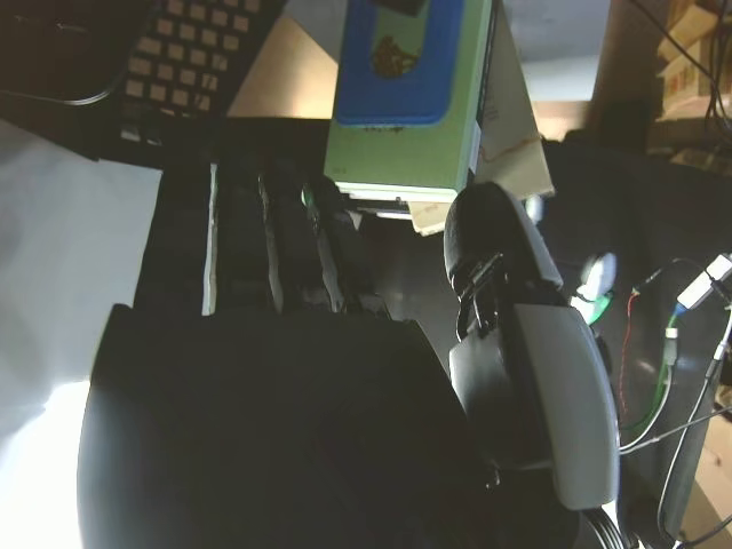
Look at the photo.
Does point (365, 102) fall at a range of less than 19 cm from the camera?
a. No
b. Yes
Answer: a
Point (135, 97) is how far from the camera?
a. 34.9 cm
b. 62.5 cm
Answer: a
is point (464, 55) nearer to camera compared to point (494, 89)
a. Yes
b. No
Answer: a
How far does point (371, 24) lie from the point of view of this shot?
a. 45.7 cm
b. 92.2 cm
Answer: a
